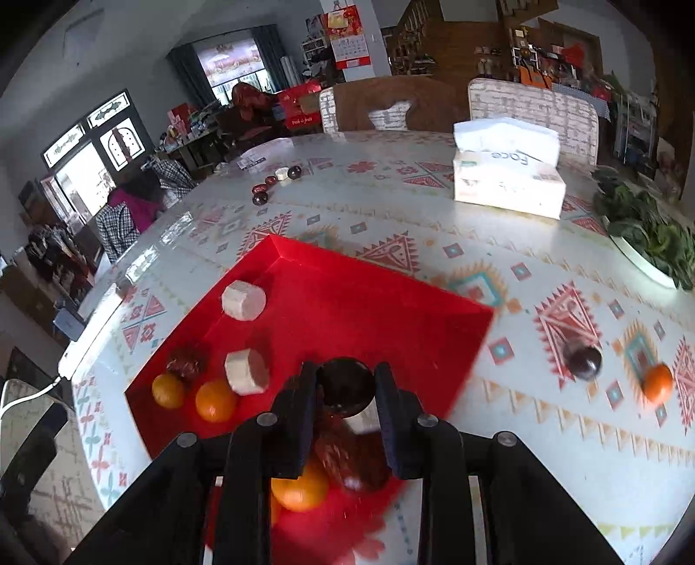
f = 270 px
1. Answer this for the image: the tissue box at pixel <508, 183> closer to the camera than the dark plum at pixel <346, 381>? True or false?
false
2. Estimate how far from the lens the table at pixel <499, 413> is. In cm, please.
I'd say 14.3 cm.
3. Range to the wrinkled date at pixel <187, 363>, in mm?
Close to 206 mm.
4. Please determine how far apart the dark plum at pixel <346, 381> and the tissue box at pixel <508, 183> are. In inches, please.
About 10.9 in.
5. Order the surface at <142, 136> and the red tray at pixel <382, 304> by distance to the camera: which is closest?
The red tray at pixel <382, 304> sits closer.
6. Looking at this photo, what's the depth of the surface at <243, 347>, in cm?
22.7 cm or so.
